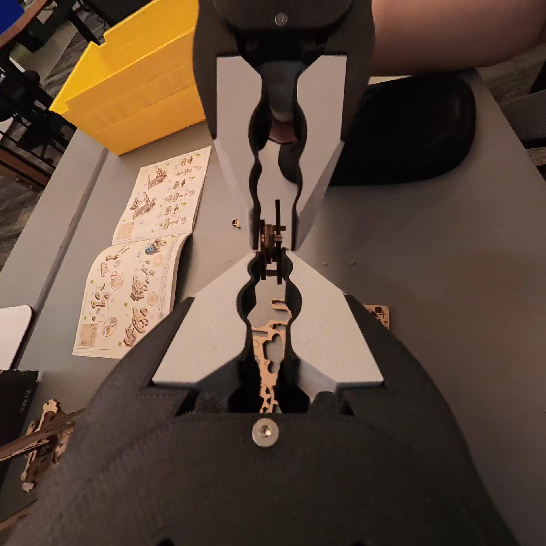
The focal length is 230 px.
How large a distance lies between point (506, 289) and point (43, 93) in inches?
111.27

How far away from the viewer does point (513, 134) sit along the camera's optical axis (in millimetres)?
198

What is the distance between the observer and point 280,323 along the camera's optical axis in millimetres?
204

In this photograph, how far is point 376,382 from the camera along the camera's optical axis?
0.06 meters

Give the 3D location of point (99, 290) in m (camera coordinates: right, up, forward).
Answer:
(-0.218, -0.022, 0.287)

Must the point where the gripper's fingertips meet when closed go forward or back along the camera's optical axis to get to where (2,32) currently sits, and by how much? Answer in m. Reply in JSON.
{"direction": "forward", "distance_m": 1.241}

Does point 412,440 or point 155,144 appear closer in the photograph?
point 412,440

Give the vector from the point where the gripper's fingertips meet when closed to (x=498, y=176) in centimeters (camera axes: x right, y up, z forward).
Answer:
(18.7, 6.5, 3.6)

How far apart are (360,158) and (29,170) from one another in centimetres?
274.6

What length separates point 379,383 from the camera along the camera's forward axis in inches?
2.51

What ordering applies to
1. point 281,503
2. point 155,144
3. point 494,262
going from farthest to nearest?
1. point 155,144
2. point 494,262
3. point 281,503

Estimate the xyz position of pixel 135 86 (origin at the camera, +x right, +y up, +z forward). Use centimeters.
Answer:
(-19.6, 26.7, 32.8)

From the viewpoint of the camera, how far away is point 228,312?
0.287 feet

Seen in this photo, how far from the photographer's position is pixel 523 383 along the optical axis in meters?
0.14

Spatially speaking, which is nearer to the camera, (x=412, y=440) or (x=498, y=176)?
(x=412, y=440)

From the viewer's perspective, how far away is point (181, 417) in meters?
0.05

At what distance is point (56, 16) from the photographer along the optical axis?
1.65 metres

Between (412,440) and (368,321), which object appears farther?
(368,321)

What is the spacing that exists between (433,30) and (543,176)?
24.0 cm

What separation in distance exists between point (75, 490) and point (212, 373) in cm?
3.3

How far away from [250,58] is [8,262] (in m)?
0.58

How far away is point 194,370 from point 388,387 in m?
0.06

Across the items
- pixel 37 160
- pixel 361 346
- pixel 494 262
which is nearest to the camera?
pixel 361 346

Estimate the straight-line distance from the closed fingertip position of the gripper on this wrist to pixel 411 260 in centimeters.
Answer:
11.9

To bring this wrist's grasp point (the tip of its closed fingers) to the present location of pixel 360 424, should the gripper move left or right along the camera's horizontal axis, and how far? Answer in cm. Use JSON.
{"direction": "right", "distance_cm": 2.0}

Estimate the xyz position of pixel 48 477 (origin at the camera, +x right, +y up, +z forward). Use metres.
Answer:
(-0.209, -0.190, 0.213)

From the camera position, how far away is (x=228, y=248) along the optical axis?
10.19 inches
